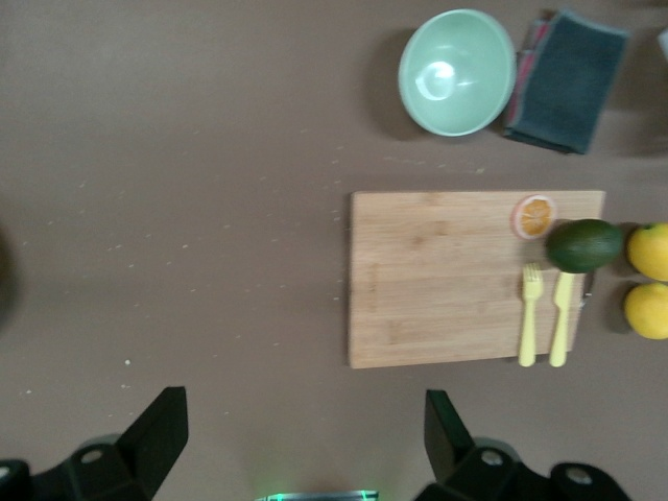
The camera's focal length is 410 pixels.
| the cutting board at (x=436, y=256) forward distance from tips along the gripper's axis | 0.35 m |
| sideways move to the cutting board | right by 0.14 m |
